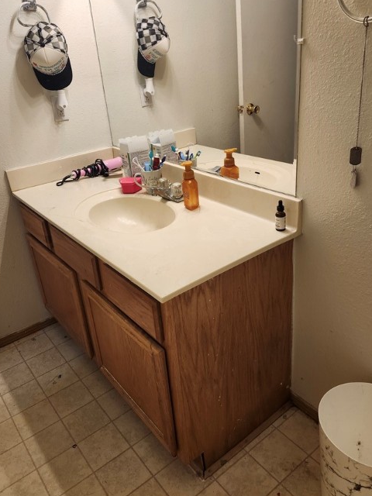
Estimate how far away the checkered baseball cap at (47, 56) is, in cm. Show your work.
Edges: (40, 21), (57, 91)
Real size ≈ 32.0 cm
Apparent size = sqrt((57 - 40)^2 + (91 - 21)^2) = 72 px
Focal length ≈ 400 px
Depth = focal length * real size / apparent size = 400 * 32.0 / 72 = 177.8 cm
